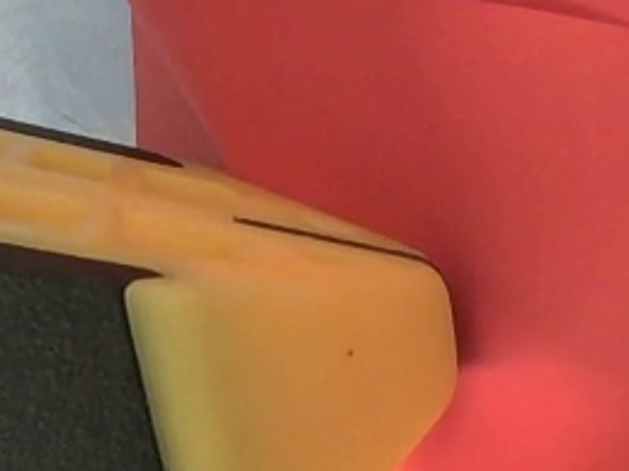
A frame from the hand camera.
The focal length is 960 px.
Q: Has the point at (440, 256) got more than 20 centimeters of space between it and the camera? (yes/no)
A: no
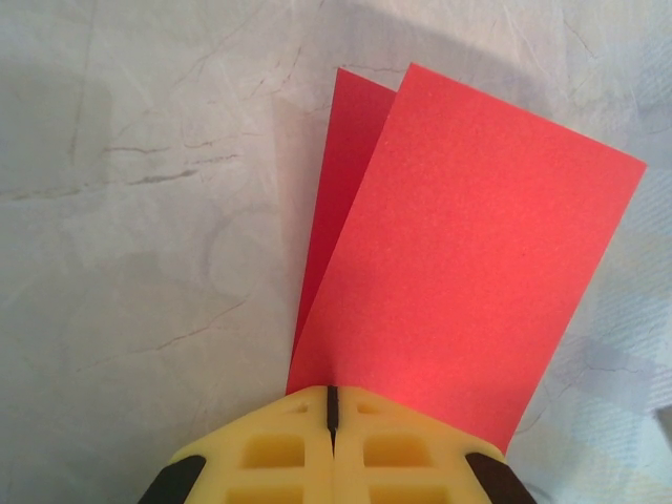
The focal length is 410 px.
Q: Has the point at (352, 467) got more than 3 centimeters of space between it and the camera? (yes/no)
A: yes
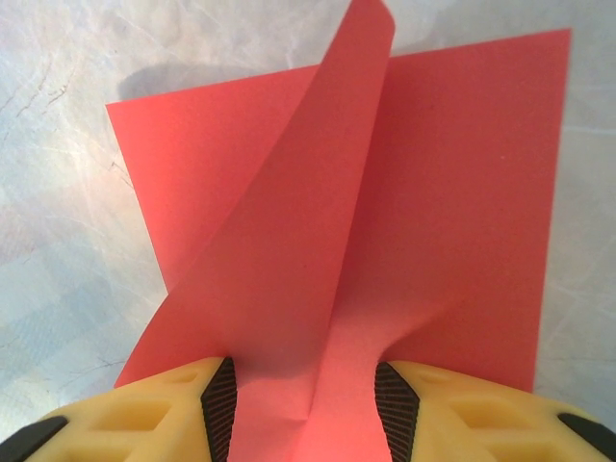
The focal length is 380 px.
Q: Has the point at (90, 141) got more than 5 centimeters of space between it and the camera? (yes/no)
A: yes
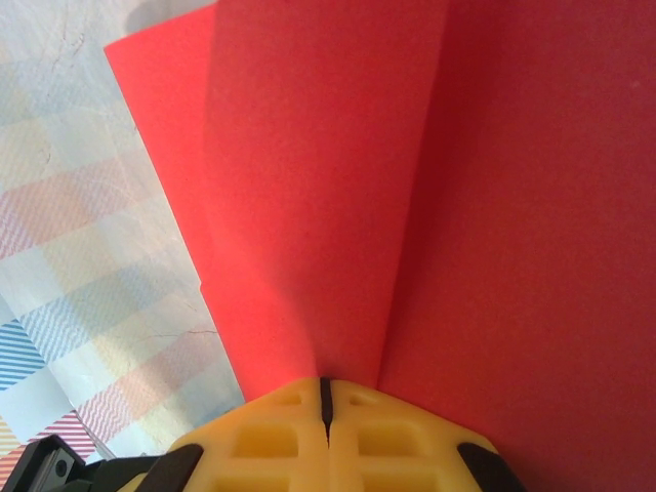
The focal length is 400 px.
Q: Has the point at (76, 167) got more than 10 centimeters of space between it and the camera? (yes/no)
A: yes
